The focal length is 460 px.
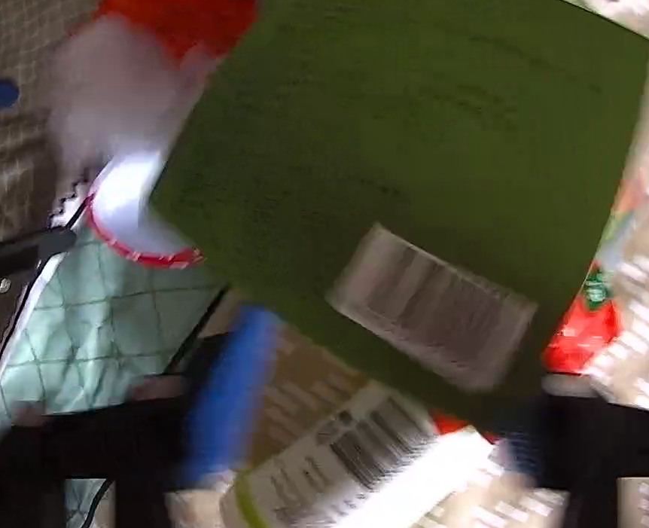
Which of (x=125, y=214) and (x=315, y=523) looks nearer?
(x=315, y=523)

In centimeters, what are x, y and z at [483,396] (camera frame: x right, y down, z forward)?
(2.8, 2.5, 7.7)

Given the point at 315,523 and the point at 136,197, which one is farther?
the point at 136,197

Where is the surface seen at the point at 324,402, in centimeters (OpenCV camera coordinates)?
(-0.1, 5.6, 18.1)

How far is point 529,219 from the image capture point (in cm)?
7.8

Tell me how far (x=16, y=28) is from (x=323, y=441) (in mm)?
322

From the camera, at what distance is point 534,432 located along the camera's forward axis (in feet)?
0.249

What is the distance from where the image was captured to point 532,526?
6.49 inches

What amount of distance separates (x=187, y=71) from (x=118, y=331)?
0.390ft

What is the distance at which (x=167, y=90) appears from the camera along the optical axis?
136mm

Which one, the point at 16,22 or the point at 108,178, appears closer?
the point at 108,178

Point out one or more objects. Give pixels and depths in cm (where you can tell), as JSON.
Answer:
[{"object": "flat green box", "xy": [409, 119]}, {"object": "red wrapper", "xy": [585, 331], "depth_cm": 14.6}]

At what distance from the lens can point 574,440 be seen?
69 millimetres

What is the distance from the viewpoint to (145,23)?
0.174 metres

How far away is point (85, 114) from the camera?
0.133 meters

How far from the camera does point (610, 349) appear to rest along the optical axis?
0.559 ft

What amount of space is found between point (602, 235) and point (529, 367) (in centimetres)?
2.8

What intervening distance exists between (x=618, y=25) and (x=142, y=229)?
0.188 m
